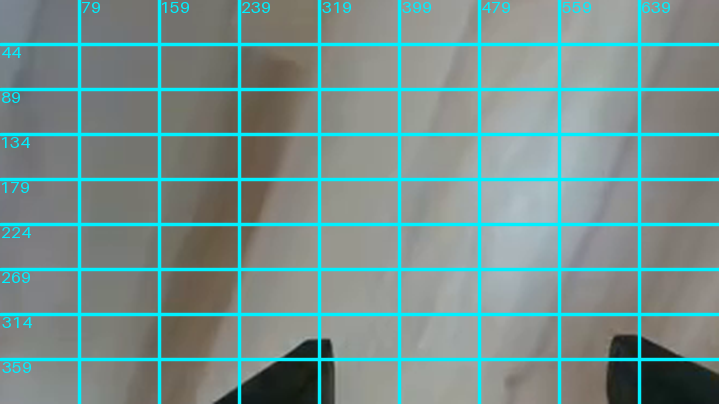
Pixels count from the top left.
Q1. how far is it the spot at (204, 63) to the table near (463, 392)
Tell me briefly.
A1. Roughly 0.141 meters in a straight line.

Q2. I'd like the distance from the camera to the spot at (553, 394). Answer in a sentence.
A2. That's 0.187 meters.

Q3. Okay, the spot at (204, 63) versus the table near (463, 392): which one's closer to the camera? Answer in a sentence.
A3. The table near (463, 392) is nearer.

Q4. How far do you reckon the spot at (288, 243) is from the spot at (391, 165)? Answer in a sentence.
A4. They're about 0.044 meters apart.

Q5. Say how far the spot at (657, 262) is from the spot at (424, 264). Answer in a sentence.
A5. My estimate is 0.066 meters.

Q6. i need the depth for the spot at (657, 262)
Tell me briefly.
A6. 0.177 meters.

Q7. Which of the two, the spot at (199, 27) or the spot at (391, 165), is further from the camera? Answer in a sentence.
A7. It would be the spot at (199, 27).

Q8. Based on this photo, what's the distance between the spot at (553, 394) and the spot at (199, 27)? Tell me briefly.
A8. Approximately 0.169 meters.

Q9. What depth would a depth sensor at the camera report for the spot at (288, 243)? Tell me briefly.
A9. Close to 0.229 meters.

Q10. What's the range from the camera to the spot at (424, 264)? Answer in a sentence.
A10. I'd estimate 0.207 meters.

